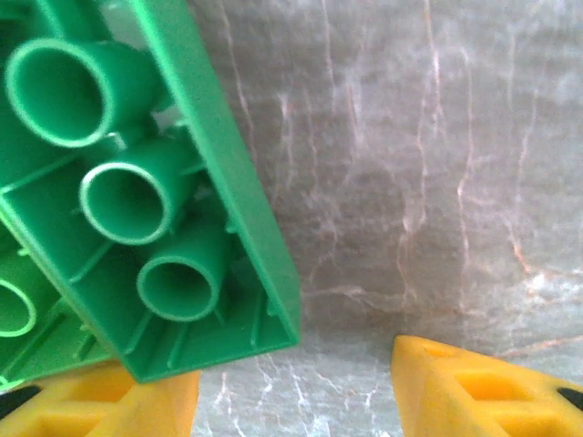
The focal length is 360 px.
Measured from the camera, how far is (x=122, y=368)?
71mm

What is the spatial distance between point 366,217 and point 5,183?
6.2 cm

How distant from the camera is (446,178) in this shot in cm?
7.2

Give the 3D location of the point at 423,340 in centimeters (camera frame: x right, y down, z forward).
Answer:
(3.1, 3.0, 8.4)

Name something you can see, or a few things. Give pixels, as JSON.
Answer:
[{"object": "green brick", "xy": [137, 182]}]

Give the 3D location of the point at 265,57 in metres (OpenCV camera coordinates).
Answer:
(-0.005, -0.028, 0.063)

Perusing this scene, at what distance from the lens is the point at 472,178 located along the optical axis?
0.235 feet

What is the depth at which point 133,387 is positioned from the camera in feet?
0.21

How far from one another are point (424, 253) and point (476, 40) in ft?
0.14

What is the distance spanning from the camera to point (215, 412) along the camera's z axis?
10.2cm

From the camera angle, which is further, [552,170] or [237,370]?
[237,370]

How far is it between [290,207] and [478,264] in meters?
0.04

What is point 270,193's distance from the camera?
74 millimetres

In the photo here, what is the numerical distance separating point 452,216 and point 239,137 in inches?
1.85

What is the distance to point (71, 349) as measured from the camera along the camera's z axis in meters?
0.07

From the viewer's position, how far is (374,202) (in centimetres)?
7.4

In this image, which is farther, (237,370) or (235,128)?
(237,370)
